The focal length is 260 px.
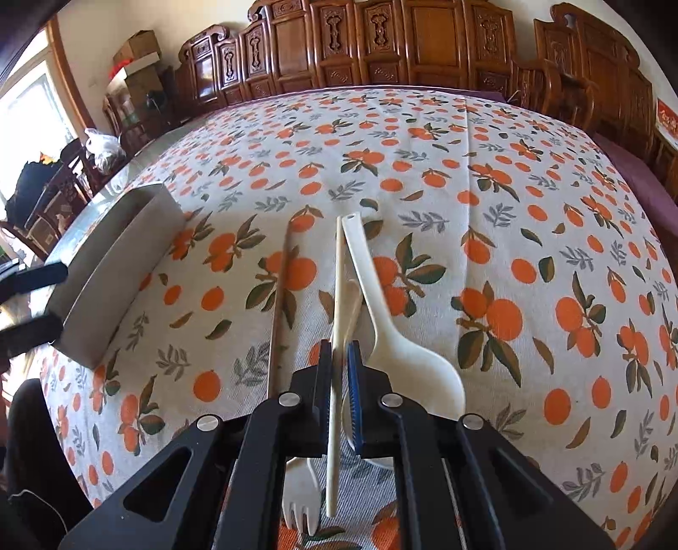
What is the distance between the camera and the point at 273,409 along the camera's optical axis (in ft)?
0.24

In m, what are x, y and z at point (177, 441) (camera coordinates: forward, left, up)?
(0.055, 0.046, -0.045)

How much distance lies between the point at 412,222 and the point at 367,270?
0.06 meters

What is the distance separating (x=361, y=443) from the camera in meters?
0.07

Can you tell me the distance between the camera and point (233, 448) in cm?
6.5

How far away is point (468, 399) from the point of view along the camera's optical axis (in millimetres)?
111

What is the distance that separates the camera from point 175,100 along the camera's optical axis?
4.253 ft

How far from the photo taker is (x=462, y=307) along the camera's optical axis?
0.464 ft

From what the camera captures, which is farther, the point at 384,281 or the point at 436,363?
the point at 384,281

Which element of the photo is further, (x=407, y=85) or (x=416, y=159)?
(x=407, y=85)

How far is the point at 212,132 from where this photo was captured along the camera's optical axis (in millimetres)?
490

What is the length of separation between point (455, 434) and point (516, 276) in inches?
5.03

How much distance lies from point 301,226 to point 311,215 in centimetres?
1.4

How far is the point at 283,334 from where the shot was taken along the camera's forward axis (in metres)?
0.15

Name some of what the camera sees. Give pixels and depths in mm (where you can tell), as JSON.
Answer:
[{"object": "cream spoon", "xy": [393, 339], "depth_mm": 136}, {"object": "brown chopstick", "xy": [279, 296], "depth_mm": 169}, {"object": "plastic bag", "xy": [101, 148]}, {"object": "tray", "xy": [123, 257], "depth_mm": 181}, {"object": "cream chopstick", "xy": [337, 271], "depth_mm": 162}, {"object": "cream fork", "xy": [301, 503], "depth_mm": 94}]

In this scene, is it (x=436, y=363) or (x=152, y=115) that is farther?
(x=152, y=115)

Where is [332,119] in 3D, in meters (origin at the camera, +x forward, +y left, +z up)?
(0.357, 0.007, 0.267)

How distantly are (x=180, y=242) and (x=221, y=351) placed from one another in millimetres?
150
